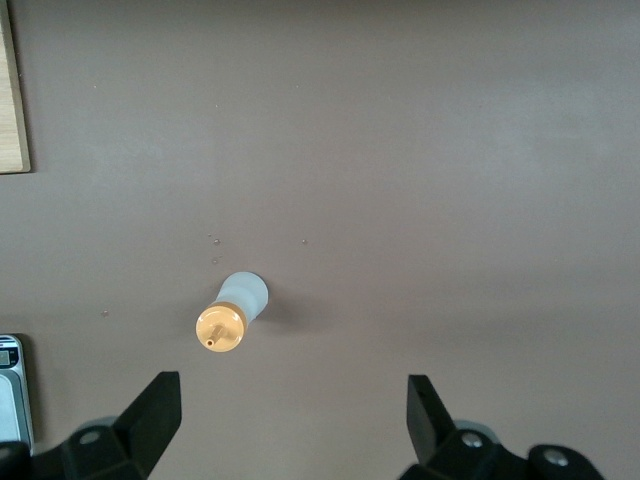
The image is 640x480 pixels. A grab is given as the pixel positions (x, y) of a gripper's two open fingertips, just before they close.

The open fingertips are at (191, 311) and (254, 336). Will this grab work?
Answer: Yes

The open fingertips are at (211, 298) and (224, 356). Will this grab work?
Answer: Yes

